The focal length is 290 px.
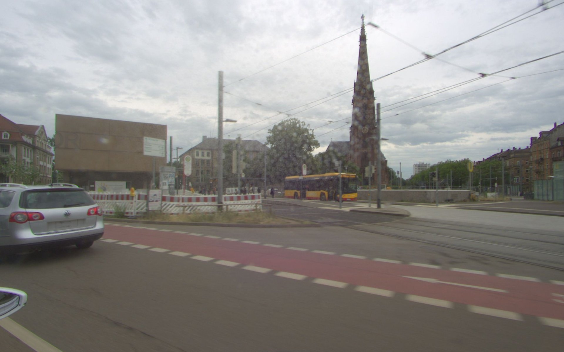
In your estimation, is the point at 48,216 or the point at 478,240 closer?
the point at 48,216

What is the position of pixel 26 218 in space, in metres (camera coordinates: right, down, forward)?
(-4.31, 0.61, 4.86)

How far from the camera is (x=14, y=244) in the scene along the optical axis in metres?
5.03

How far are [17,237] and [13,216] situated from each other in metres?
0.37

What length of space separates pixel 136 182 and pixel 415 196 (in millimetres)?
30917

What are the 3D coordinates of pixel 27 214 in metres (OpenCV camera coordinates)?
(-4.49, 0.56, 5.08)

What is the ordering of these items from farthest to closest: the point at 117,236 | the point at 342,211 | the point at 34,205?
the point at 342,211, the point at 117,236, the point at 34,205

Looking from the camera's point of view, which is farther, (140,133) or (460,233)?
(140,133)

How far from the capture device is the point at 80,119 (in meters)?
26.1

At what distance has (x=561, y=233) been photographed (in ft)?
32.7

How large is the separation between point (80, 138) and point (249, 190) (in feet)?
66.4

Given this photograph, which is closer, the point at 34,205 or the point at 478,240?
the point at 34,205

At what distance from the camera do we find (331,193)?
98.3 ft

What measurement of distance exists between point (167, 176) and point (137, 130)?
10630 millimetres

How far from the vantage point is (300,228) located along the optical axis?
34.0 feet

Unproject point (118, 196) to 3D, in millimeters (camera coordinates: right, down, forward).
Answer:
(-7482, 651, 13205)

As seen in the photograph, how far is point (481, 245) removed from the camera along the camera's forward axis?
25.6ft

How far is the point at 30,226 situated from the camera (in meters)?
5.03

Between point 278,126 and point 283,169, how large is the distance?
11213 mm

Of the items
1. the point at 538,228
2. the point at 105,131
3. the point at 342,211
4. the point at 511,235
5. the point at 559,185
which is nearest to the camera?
the point at 511,235

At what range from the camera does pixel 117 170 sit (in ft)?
89.7

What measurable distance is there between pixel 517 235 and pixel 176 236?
10.8m

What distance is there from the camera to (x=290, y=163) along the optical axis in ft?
253
